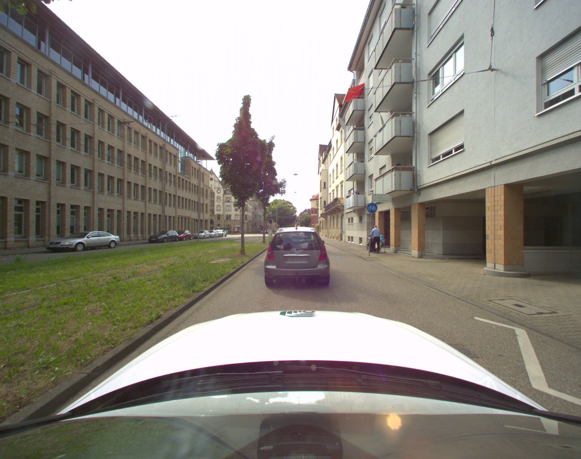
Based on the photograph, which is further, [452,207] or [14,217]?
[14,217]

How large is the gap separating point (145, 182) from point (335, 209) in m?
25.8

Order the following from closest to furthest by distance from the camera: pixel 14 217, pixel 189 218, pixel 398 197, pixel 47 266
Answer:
1. pixel 47 266
2. pixel 398 197
3. pixel 14 217
4. pixel 189 218

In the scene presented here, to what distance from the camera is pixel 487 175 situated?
717 centimetres

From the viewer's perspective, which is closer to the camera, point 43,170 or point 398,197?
point 398,197

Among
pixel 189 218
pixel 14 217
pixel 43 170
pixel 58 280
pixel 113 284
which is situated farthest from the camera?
pixel 189 218

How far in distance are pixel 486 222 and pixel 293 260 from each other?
21.8 feet

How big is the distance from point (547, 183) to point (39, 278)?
1558cm

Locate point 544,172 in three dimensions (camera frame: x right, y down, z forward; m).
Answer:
(6.38, -1.41, 5.55)

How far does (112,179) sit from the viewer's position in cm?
2384

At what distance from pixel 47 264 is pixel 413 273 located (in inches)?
570

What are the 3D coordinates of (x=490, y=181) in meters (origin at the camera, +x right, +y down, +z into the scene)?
(6.34, -1.50, 7.04)

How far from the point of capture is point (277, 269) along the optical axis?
5.52 m

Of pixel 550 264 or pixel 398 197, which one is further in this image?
pixel 398 197

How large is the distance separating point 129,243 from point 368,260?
2515 cm

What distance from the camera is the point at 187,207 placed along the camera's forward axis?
40142 mm

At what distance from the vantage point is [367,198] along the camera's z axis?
736 inches

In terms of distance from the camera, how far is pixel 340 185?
29208mm

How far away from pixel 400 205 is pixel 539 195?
5840 millimetres

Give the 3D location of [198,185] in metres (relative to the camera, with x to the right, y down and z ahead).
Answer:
(-19.91, -8.66, 45.11)

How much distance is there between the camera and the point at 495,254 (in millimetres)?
6890

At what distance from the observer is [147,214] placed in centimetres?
2941

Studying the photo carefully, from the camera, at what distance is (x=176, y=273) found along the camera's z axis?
23.1 ft
